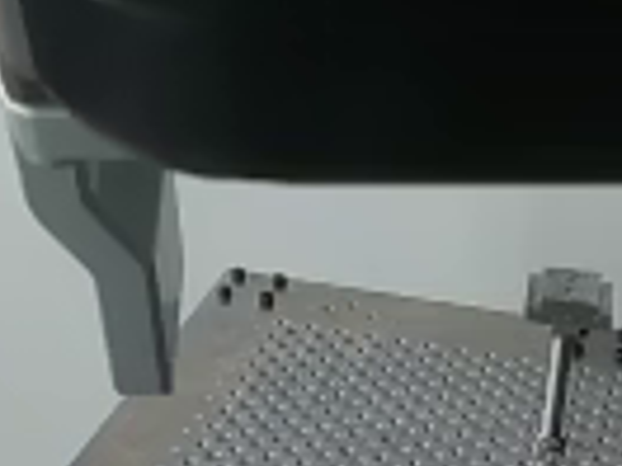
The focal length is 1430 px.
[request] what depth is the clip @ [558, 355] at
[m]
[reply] Maybe 0.80m.
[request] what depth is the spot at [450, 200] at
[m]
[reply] Maybe 1.46m.
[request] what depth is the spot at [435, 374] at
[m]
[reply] Maybe 0.89m.
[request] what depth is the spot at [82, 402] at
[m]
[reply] Maybe 1.70m.
